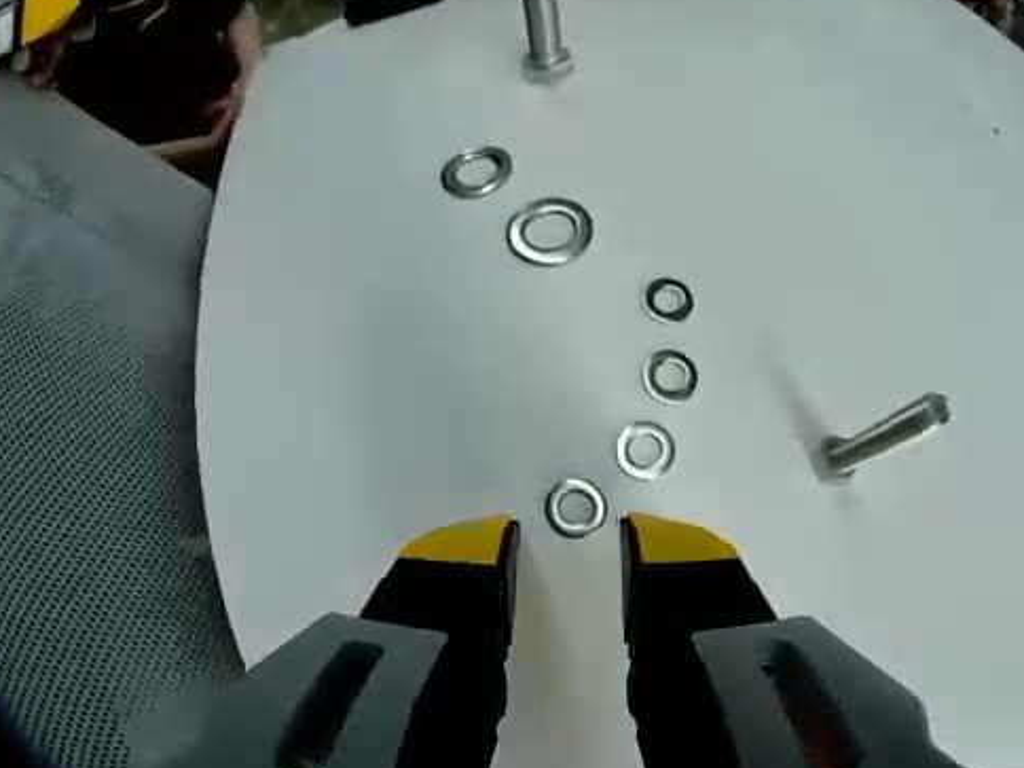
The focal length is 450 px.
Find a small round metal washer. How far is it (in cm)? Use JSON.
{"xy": [546, 208], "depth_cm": 19.8}
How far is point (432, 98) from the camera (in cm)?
26.0
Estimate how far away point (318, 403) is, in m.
0.164
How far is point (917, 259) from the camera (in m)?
0.165
